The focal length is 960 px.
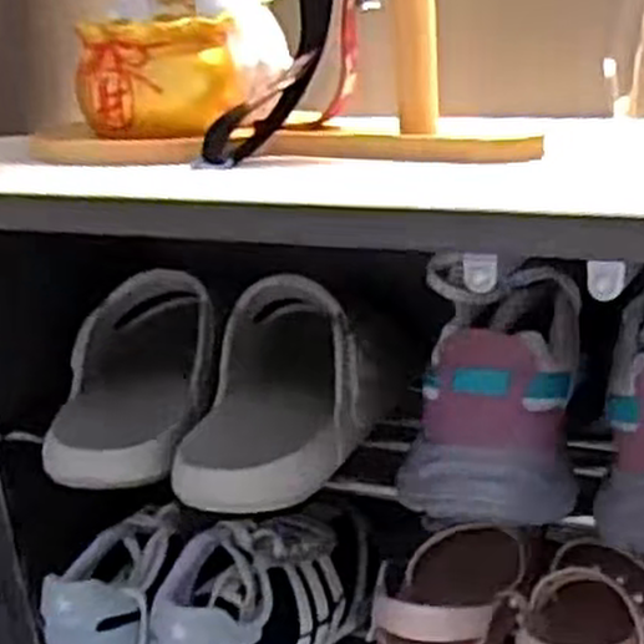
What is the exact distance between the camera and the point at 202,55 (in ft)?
1.76

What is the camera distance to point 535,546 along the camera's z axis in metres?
0.62

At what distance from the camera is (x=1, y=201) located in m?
0.47

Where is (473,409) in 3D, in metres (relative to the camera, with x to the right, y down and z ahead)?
(0.073, 0.043, 0.453)

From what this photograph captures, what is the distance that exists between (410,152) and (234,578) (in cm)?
27.8

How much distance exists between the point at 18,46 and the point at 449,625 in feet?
1.47

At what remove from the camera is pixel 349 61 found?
1.664ft

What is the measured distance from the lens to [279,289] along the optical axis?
1.933ft

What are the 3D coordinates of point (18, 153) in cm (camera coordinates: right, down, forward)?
(-15.7, -8.4, 53.8)

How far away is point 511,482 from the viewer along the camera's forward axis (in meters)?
0.46

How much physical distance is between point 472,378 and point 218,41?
23.0 cm

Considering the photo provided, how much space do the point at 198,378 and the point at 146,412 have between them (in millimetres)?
70

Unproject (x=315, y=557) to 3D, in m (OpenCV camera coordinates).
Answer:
(-0.004, 0.157, 0.624)

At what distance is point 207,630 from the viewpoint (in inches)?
20.62

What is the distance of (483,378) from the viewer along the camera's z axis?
0.45 meters

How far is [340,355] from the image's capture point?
56.0cm

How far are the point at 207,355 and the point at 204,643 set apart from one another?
0.573ft
